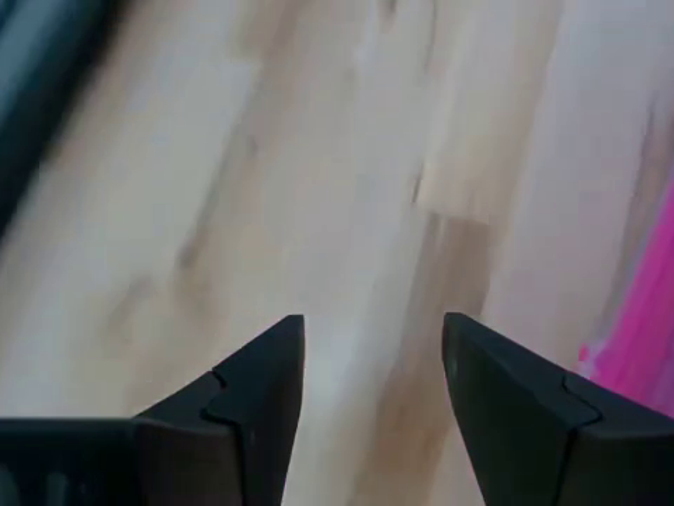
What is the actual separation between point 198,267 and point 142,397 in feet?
0.199

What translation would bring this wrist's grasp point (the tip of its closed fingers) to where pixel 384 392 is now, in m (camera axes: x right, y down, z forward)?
(0.009, 0.035, 0.068)

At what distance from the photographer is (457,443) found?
16.8cm

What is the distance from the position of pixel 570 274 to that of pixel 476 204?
0.046 m

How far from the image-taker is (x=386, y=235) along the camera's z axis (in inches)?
7.76

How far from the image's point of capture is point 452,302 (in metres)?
0.184

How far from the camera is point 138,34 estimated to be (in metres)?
0.260

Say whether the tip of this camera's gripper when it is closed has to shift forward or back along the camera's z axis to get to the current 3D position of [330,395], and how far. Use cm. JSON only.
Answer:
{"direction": "forward", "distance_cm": 7.2}

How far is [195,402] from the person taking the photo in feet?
0.209

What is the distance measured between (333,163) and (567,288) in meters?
0.113

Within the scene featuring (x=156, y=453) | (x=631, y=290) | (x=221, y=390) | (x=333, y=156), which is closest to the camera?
(x=156, y=453)

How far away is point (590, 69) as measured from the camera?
20.4 centimetres

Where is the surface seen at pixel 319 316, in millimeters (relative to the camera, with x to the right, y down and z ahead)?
(-7, 27, 191)

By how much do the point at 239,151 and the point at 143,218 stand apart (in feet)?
0.187

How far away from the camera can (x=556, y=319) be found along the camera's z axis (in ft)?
0.572

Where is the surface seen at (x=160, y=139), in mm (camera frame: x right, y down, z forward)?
(-91, -58, 233)

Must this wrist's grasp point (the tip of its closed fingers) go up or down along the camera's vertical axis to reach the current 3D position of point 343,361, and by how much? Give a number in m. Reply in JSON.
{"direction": "down", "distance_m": 0.024}

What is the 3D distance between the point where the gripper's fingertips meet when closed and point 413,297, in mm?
81

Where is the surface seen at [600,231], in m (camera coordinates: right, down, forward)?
(0.105, -0.009, 0.181)

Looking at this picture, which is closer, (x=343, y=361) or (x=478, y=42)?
(x=343, y=361)

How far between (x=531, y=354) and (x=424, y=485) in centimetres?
10.8

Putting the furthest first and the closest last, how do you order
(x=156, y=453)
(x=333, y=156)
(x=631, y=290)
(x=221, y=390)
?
(x=333, y=156), (x=631, y=290), (x=221, y=390), (x=156, y=453)

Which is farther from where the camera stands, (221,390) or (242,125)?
(242,125)

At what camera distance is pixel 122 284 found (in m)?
0.212

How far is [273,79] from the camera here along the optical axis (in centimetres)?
23.3

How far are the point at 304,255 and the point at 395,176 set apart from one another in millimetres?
54
